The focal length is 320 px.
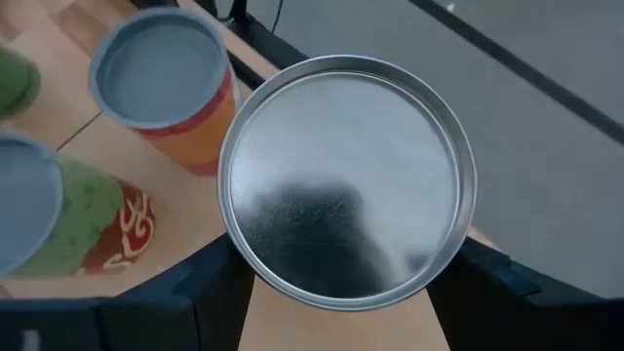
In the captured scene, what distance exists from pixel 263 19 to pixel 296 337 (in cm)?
139.6

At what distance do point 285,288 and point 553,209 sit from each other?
1.379 m

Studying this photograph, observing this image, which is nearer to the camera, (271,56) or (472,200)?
(472,200)

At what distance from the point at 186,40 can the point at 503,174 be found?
4.201ft

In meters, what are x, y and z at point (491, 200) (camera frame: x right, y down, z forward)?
(0.659, 0.085, 1.146)

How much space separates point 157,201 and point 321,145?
0.570ft

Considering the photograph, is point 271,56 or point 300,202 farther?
point 271,56

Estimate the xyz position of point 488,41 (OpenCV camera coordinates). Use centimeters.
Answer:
(75.7, -57.5, 133.5)

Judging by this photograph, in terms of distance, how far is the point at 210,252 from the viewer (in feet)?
0.261

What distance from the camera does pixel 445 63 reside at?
1302 millimetres

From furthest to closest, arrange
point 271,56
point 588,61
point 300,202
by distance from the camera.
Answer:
1. point 588,61
2. point 271,56
3. point 300,202

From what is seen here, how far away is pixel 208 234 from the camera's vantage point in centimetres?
21.7

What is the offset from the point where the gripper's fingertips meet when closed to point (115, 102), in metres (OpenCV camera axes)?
(-0.104, -0.054, 0.042)

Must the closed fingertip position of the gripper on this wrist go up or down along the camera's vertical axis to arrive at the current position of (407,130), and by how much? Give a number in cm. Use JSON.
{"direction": "up", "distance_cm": 3.2}

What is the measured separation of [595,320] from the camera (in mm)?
46

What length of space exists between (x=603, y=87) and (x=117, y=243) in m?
1.740

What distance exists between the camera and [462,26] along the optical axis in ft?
4.440

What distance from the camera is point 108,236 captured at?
0.168 metres

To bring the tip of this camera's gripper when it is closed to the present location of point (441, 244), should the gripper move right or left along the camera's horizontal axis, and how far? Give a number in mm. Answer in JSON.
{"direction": "right", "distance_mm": 24}

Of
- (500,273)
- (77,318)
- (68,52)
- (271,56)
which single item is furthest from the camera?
(271,56)

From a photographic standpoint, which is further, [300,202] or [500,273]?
[300,202]

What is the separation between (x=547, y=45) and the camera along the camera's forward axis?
132.8cm

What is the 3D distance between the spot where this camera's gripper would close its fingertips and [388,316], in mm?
126

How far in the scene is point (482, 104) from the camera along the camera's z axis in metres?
1.254

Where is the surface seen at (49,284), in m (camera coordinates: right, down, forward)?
(-0.205, 0.084, 0.246)

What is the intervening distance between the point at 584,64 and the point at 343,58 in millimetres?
1704

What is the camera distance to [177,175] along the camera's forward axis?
0.228m
